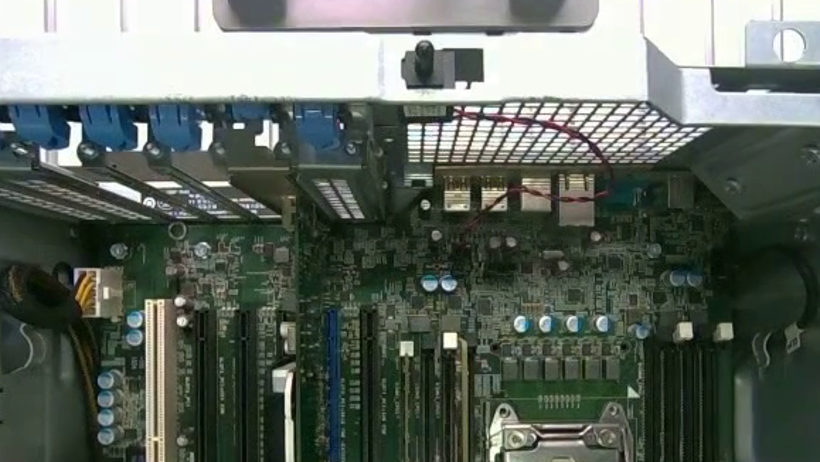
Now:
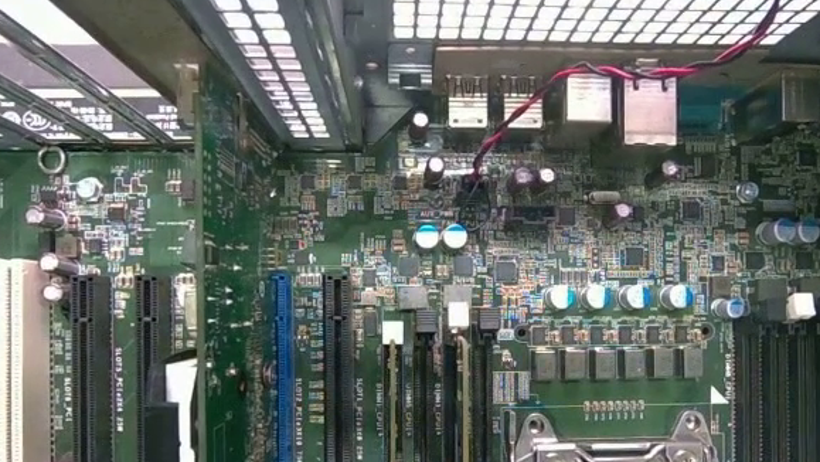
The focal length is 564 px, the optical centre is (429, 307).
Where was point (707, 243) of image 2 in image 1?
[625, 285]
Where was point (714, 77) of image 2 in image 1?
[624, 177]
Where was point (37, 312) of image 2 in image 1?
[171, 333]
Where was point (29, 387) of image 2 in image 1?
[167, 383]
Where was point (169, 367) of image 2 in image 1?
[274, 372]
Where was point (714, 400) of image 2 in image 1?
[630, 395]
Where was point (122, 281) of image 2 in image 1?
[224, 312]
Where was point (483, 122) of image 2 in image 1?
[467, 207]
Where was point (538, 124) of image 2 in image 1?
[505, 208]
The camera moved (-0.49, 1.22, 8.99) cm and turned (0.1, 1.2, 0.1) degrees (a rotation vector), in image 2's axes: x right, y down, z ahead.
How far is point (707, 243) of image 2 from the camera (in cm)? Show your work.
In image 1: (625, 285)
Lens distortion: small
Corrected for the turn = (625, 285) rotated by (-0.1, -1.2, -0.1) degrees = (612, 286)
Disparity in x = 612 - 707 = -95 px
Pixels from centre = 612 - 429 = 183 px
Depth = (focal length * move right - pixels from centre * move ahead) / disparity = (564 * (-0.49) - 183 * 8.99) / (-95) = (-276.36 - 1645.17) / (-95) = -1921.53 / (-95) = 20.2 cm
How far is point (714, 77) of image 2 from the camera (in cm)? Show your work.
In image 1: (624, 177)
Lens distortion: small
Corrected for the turn = (624, 177) rotated by (-0.1, -1.2, -0.1) degrees = (611, 179)
Disparity in x = 611 - 714 = -103 px
Pixels from centre = 611 - 429 = 182 px
Depth = (focal length * move right - pixels from centre * move ahead) / disparity = (564 * (-0.49) - 182 * 8.99) / (-103) = (-276.36 - 1636.18) / (-103) = -1912.54 / (-103) = 18.6 cm
